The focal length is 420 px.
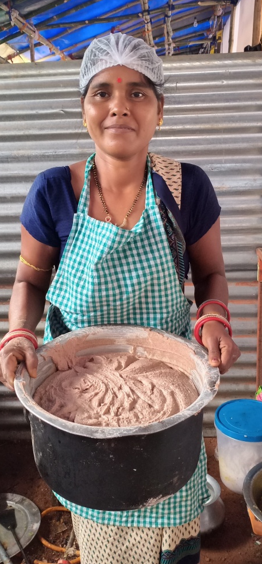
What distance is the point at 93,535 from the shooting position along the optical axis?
161 centimetres

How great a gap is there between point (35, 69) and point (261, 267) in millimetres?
2114

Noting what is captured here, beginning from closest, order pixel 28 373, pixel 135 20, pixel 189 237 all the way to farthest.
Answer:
pixel 28 373 → pixel 189 237 → pixel 135 20

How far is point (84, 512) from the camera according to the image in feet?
4.92

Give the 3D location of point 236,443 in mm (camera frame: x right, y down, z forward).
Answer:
(681, 1043, 2727)

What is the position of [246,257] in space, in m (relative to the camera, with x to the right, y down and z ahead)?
(0.89, -0.19, 3.26)

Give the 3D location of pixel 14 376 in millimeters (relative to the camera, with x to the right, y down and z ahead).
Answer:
(-356, 290, 1288)

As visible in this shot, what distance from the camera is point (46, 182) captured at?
5.30ft

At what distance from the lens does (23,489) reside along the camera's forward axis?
3.18m

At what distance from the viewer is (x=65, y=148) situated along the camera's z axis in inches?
123

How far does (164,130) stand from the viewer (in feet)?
10.1

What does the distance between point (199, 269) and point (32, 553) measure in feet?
7.01

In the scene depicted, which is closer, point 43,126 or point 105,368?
point 105,368

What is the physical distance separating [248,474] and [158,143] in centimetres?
224

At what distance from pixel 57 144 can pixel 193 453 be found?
2.52 meters

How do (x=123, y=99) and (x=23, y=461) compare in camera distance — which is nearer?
(x=123, y=99)

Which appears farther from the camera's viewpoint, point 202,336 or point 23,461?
point 23,461

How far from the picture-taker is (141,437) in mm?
1031

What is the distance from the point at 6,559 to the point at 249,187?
2.89 m

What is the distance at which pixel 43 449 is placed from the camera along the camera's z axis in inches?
47.0

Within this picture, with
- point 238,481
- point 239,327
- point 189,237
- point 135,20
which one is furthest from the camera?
point 135,20

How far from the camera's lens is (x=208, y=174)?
10.3ft

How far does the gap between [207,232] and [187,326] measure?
1.35ft
